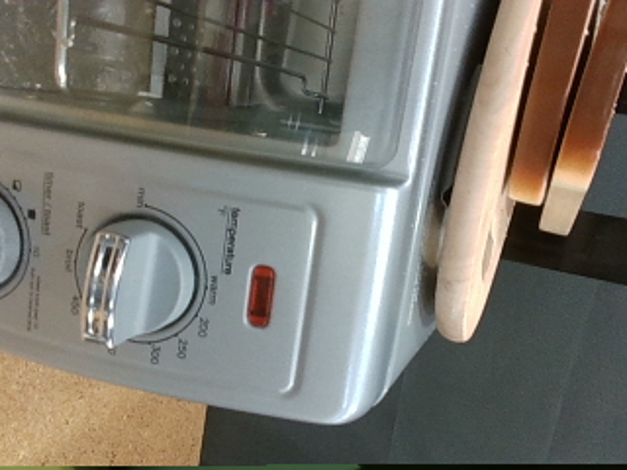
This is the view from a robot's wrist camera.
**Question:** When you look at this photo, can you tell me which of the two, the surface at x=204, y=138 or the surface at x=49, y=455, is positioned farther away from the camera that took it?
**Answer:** surface at x=49, y=455

